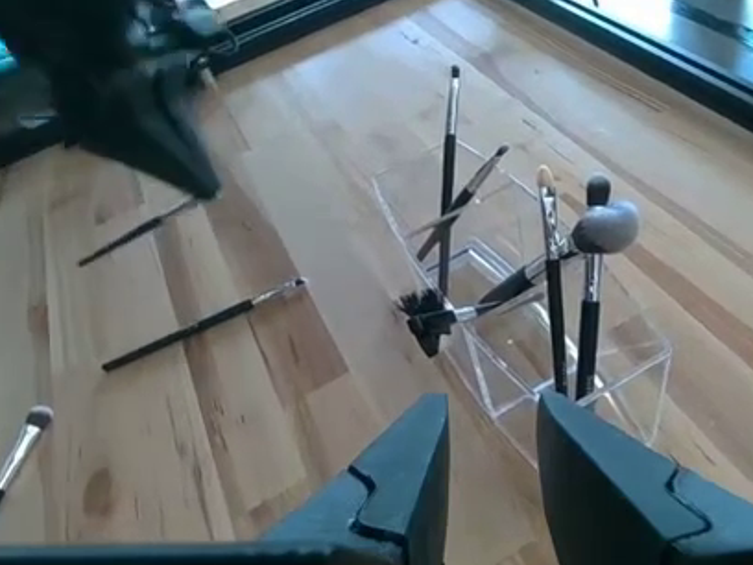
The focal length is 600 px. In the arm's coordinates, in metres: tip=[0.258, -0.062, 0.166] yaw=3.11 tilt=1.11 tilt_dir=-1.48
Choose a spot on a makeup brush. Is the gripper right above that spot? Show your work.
Makeup brush: pixel (37, 420)
Spot straight below the gripper: below the picture
Gap right in the picture ≈ -0.311 m
Gap up in the picture ≈ 0.138 m
Picture right, in the arm's axes = (cos(yaw), sin(yaw)) = (cos(3.11), sin(3.11)) = (-1.000, 0.032)
Picture up, in the arm's axes = (-sin(yaw), cos(yaw)) = (-0.032, -1.000)
Move = gap right × picture right + gap up × picture up = -0.311 × (-1.000, 0.032) + 0.138 × (-0.032, -1.000) = (0.307, -0.148) m
Target = tip + move = (0.258, -0.062) + (0.307, -0.148) = (0.565, -0.210) m
Distance to move = √(0.307² + (-0.148)²) = 0.341 m
Lined up (within 0.02 m)? 0.341 ≥ 0.02, so no
